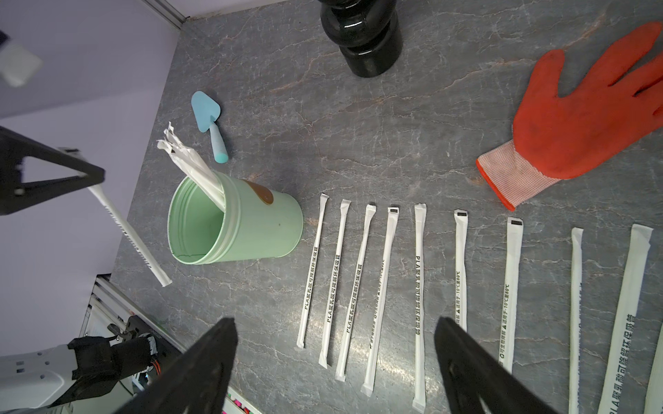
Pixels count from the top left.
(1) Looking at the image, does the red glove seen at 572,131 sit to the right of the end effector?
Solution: yep
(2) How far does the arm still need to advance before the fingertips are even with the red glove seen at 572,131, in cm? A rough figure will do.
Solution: 19
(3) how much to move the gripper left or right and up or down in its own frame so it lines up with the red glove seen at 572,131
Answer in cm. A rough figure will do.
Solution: right 25 / up 4
